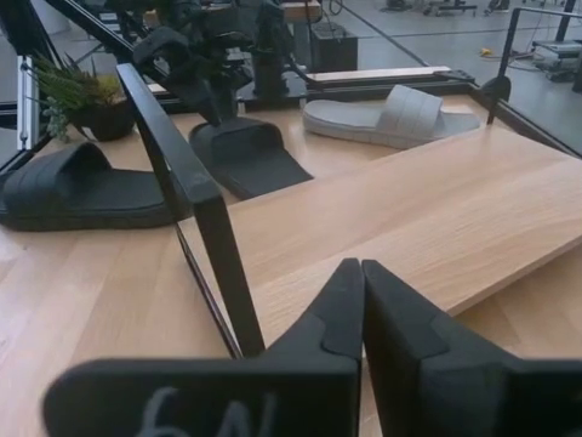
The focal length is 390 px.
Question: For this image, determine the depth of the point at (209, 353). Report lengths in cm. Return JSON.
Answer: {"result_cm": 29.0}

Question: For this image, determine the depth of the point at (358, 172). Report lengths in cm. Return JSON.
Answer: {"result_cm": 40.0}

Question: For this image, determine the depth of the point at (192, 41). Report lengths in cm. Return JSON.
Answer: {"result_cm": 46.6}

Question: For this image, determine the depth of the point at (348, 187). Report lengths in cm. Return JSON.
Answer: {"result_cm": 37.9}

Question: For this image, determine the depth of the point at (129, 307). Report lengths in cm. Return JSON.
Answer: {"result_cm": 33.4}

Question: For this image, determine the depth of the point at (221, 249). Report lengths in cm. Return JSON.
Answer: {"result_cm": 13.9}

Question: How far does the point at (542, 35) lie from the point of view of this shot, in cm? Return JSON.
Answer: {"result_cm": 368.5}

